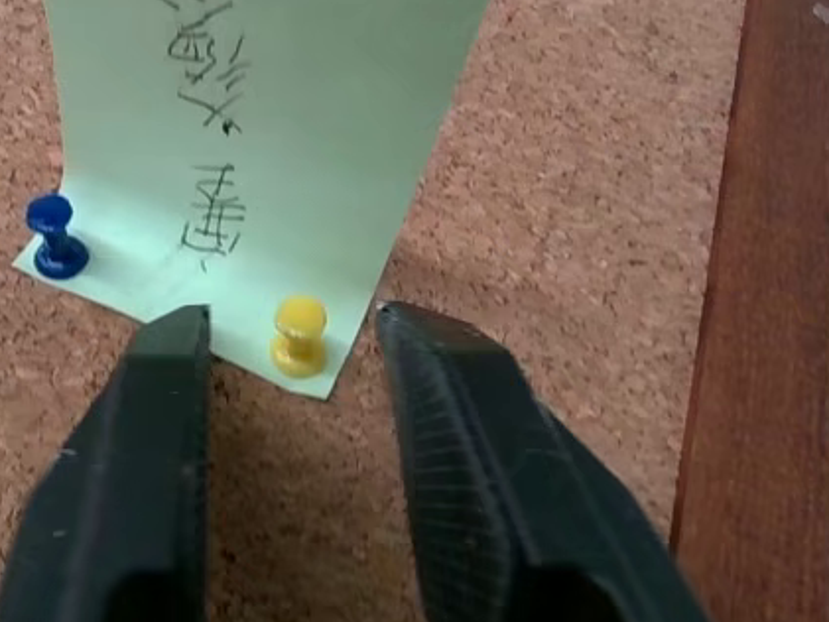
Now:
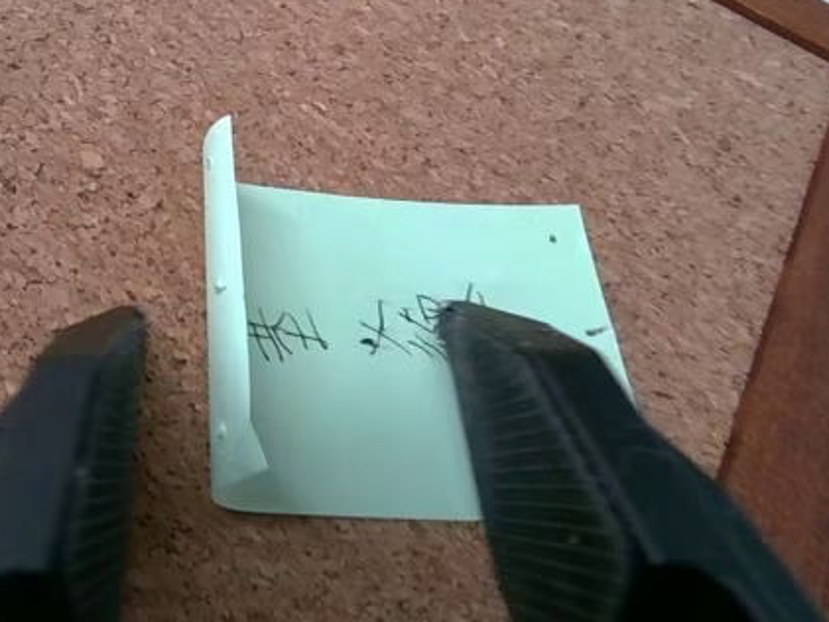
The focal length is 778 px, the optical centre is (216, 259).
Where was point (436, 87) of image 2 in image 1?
hidden
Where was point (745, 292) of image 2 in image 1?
[697, 156]
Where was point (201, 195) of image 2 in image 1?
moved
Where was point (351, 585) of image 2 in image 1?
[372, 486]
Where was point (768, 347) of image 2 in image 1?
[728, 200]
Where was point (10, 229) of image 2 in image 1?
out of view
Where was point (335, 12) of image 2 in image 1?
out of view
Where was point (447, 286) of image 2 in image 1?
moved
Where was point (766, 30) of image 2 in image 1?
out of view
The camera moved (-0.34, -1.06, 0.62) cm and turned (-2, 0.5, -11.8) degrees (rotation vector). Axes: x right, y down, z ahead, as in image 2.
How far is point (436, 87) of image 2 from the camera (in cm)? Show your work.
Match in image 1: hidden, so can't triangulate
Depth by eye ~ 14.1 cm
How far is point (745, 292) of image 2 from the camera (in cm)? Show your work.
Match in image 1: (697, 156)
Lens distortion: small
With the camera's turn undone = (697, 156) rotated by (2, -0.5, 11.8) degrees = (703, 229)
Parallax in y = 229 - 292 = -63 px
Pixels from centre = 229 - 259 = -30 px
Depth = (focal length * move down - pixels from centre * move ahead) / parallax = (778 * (-1.06) - (-30) * 0.62) / (-63) = (-824.68 - (-18.6)) / (-63) = -806.08 / (-63) = 12.8 cm
